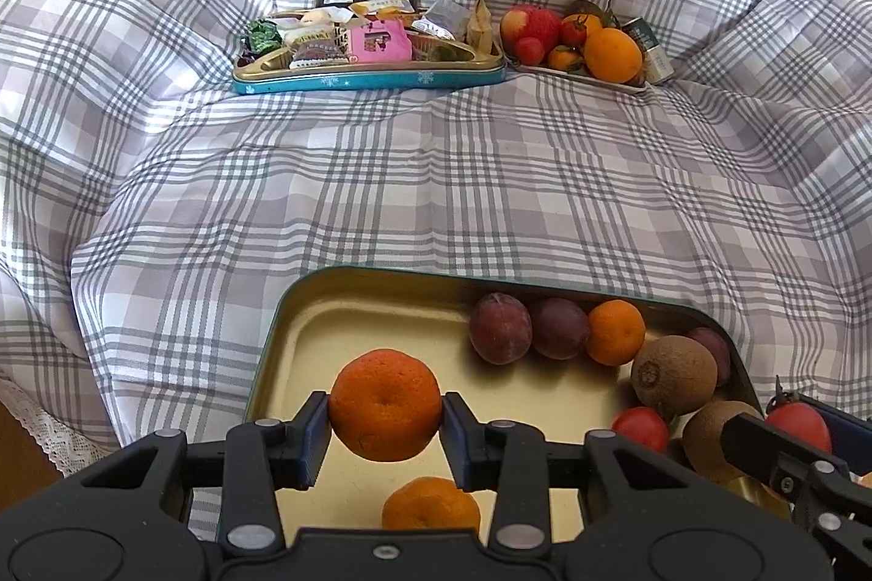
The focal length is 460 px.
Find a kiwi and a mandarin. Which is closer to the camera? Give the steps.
Kiwi: at (673, 373), depth ≈ 22.7 cm
Mandarin: at (385, 398), depth ≈ 13.7 cm
Comparison: 13.7 < 22.7
Answer: mandarin
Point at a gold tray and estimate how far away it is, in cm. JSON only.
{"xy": [334, 315], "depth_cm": 28.6}
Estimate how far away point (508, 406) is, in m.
0.257
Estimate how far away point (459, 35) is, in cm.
45.8
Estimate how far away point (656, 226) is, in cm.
32.3
